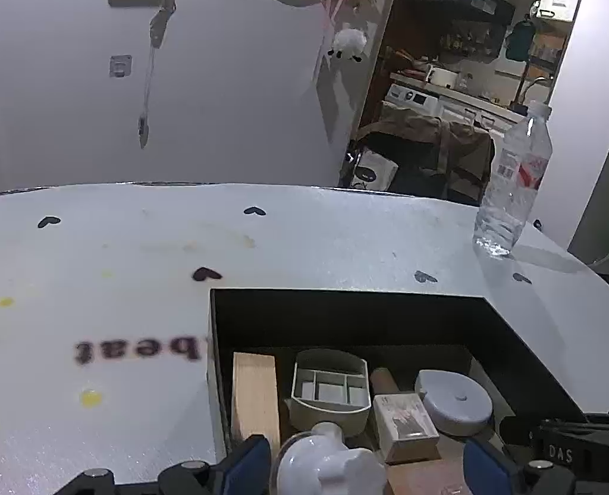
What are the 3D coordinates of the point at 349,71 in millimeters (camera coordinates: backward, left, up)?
(-1163, -109, 494)

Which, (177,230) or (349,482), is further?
(177,230)

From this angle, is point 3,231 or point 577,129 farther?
point 577,129

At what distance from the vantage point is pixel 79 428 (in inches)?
8.84

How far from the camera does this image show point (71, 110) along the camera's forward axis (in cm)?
100.4

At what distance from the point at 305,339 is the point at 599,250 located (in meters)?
1.92

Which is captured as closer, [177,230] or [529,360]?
[529,360]

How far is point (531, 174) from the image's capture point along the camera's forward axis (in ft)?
1.75

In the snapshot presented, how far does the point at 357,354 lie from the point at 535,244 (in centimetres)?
51.2

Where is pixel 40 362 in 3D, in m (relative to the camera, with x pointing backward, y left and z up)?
(-0.267, 0.189, -0.069)

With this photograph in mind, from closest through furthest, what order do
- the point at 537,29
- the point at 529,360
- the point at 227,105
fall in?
the point at 529,360 → the point at 227,105 → the point at 537,29

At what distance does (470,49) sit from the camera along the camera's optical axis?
294.7 cm

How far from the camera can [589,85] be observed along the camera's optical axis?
1548 mm

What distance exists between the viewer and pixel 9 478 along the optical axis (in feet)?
0.59

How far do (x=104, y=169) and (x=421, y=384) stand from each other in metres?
1.07

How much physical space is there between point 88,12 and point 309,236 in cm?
90.0

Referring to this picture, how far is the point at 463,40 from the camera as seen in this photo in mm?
3008

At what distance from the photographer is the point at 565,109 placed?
1686 mm

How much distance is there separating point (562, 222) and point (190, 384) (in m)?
1.85

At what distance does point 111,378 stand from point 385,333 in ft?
0.62

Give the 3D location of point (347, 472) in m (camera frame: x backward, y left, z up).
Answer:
(-0.169, -0.017, -0.094)

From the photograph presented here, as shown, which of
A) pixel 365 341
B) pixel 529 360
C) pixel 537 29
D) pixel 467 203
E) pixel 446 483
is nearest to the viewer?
pixel 446 483

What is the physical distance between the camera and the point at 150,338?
31.1cm
